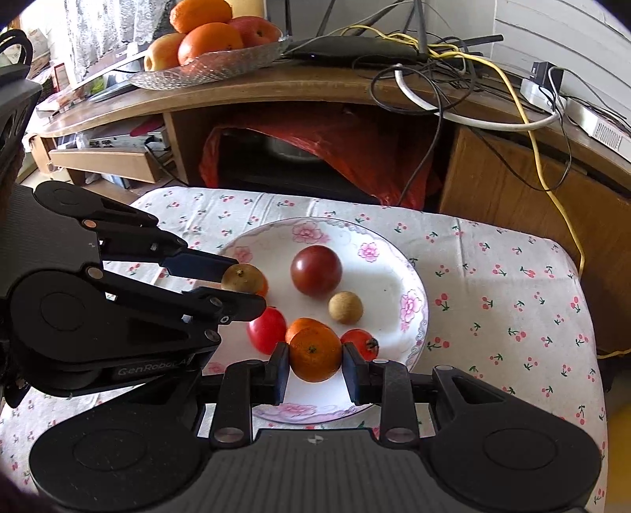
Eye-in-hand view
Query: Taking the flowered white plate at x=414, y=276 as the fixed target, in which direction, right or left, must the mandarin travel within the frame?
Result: right
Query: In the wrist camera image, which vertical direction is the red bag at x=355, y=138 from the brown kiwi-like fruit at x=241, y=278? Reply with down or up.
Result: up
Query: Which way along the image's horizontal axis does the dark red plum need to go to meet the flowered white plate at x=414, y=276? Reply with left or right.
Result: right
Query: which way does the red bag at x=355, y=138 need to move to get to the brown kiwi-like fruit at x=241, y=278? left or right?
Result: left
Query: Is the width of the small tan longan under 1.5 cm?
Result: no
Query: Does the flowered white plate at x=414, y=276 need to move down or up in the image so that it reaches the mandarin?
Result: down
